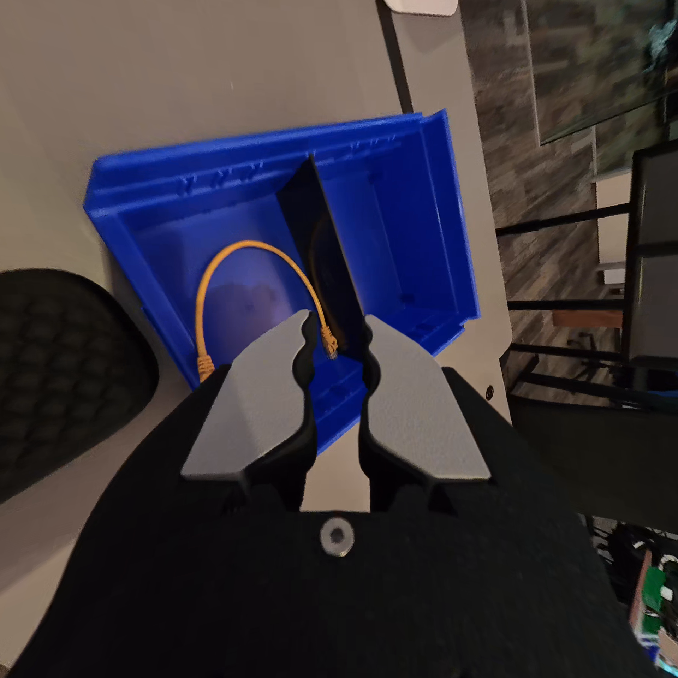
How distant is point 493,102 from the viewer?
173.4 cm

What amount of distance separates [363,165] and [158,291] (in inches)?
9.82

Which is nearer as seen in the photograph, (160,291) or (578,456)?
(160,291)

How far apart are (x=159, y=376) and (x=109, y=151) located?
0.172m

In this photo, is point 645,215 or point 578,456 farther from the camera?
point 578,456

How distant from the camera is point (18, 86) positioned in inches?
7.06

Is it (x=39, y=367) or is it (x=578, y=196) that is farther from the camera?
(x=578, y=196)

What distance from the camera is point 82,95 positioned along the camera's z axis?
196 mm

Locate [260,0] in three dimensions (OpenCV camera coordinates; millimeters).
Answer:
(-70, -304, 255)

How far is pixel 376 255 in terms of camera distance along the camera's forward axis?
0.362m

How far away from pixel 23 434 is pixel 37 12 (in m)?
0.269

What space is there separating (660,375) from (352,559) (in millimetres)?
3968

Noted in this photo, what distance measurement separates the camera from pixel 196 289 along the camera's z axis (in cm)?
24.8

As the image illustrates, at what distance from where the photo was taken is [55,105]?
189 mm

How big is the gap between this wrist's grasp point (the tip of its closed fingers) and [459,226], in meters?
0.229

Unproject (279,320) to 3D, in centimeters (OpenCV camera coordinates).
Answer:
(-6.2, -1.9, 29.6)

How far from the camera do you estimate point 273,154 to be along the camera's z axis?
193 millimetres

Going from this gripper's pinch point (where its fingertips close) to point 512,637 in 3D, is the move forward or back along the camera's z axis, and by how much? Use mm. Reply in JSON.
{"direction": "back", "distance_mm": 104}

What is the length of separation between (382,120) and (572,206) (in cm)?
337.6

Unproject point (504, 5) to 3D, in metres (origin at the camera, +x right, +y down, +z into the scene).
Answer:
(0.991, -2.001, 1.708)

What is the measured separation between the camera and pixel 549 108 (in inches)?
85.78

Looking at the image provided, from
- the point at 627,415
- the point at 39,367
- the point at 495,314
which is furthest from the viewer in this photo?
the point at 627,415

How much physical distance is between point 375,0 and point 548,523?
1.646ft

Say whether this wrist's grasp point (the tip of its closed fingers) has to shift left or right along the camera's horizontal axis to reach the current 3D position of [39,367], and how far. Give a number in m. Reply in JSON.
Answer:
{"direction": "left", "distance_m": 0.194}

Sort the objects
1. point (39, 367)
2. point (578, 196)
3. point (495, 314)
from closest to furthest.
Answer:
point (39, 367)
point (495, 314)
point (578, 196)

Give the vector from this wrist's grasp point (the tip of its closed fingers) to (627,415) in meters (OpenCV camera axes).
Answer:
(0.747, 0.209, 0.594)

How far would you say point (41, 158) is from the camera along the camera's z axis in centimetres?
18.8
